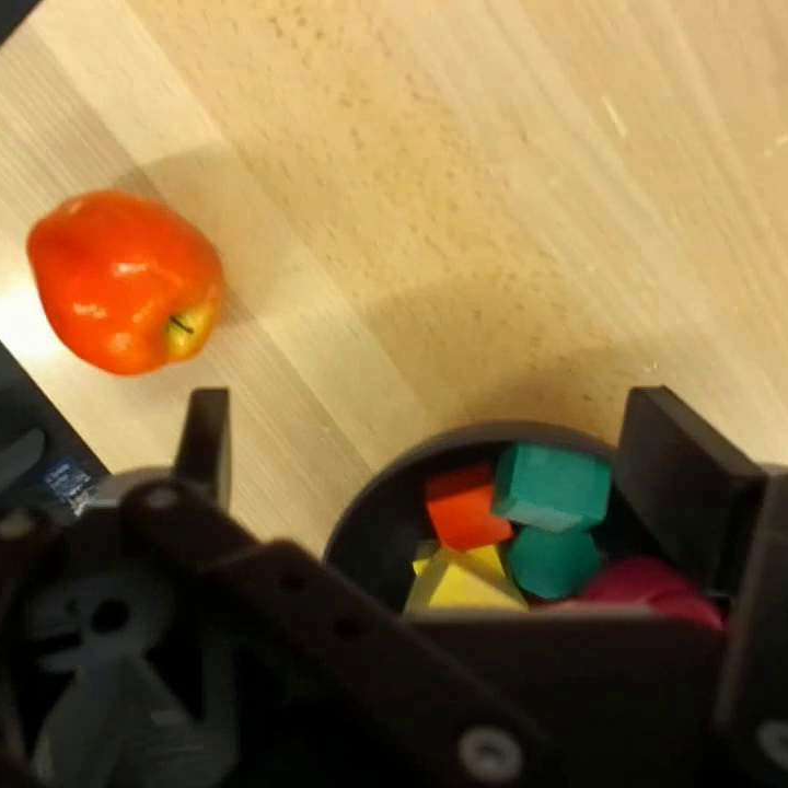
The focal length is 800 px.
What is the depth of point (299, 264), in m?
0.375
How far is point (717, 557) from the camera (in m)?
0.131
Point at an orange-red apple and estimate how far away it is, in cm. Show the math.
Location: (128, 282)
Edge pixels: (100, 191), (159, 367)
Apparent span = sqrt((159 - 100)^2 + (367 - 191)^2) = 186 px
Physical span ≈ 7.8 cm
Depth = focal length * physical span / apparent span = 800 * 7.8 / 186 = 33.5 cm
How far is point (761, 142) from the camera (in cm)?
31.7
